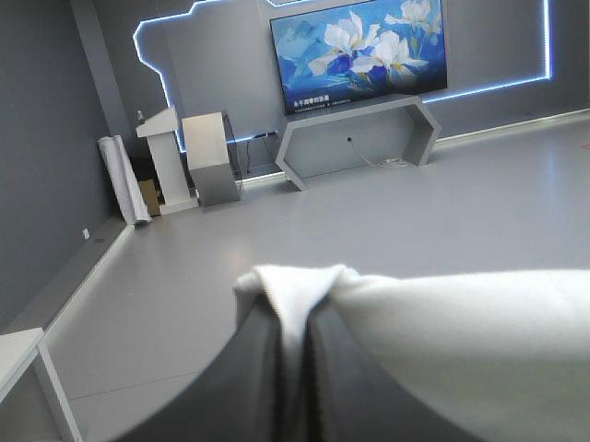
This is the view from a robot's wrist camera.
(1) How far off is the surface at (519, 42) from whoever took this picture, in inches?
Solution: 106.6 inches
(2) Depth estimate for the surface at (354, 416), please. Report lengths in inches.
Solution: 2.5 inches
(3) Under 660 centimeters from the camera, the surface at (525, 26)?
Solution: yes
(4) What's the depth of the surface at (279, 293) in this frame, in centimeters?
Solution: 10.9 centimeters
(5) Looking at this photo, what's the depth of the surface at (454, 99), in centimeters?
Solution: 277.6 centimeters
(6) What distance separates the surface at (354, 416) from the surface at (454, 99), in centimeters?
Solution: 295.2 centimeters
